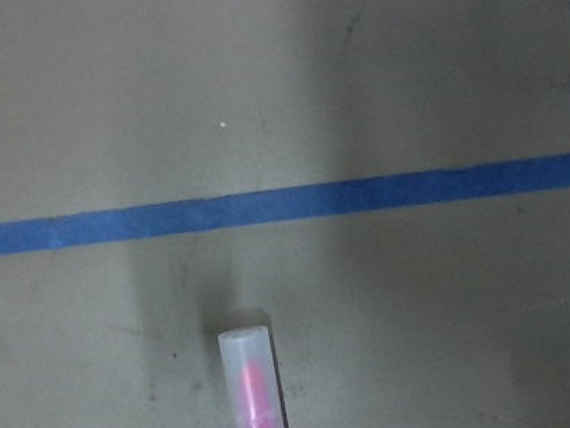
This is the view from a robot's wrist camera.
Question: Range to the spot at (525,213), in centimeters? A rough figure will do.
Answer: I'd estimate 18 cm.

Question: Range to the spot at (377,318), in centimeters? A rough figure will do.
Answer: I'd estimate 19 cm.

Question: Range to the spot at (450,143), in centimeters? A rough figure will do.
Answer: I'd estimate 18 cm.

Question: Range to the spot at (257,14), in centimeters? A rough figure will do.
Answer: I'd estimate 18 cm.

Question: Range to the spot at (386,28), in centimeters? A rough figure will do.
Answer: I'd estimate 18 cm.

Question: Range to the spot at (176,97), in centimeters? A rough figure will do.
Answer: I'd estimate 18 cm.

